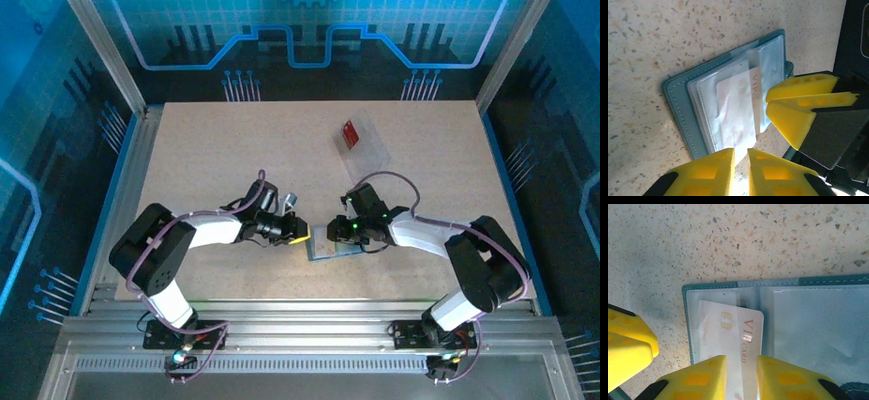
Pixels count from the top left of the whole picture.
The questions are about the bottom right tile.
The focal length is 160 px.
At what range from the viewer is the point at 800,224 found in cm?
8.9

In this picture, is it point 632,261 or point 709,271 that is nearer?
point 709,271

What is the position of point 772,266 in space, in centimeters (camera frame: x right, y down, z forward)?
(2.1, -2.3, 10.1)

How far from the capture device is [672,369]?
0.181m

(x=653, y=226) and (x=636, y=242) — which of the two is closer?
(x=653, y=226)

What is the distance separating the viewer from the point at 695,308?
0.143 m

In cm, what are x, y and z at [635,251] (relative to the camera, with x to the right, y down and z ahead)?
(-12.2, -6.2, 18.7)

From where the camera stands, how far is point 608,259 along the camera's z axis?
23.1cm

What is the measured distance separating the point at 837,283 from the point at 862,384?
0.050m

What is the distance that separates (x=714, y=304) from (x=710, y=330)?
22 millimetres

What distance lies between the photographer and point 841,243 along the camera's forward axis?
80mm

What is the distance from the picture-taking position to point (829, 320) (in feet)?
0.266

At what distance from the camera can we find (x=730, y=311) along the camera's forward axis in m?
0.113

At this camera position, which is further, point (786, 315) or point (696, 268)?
point (696, 268)

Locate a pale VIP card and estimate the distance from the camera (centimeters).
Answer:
(730, 335), 11.5 centimeters

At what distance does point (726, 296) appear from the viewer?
0.390 ft

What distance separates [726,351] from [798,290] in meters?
0.066
